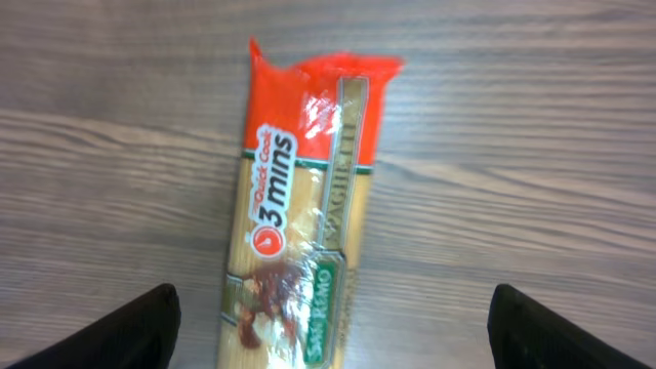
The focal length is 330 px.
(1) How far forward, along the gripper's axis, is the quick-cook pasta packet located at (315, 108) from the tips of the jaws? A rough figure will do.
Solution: Approximately 0.11m.
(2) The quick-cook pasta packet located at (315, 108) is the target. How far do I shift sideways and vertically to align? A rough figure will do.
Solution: 0.01m to the left and 0.03m up.
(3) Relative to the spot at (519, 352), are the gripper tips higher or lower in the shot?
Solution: Higher.
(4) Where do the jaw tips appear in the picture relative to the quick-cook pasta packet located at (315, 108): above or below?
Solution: Below.
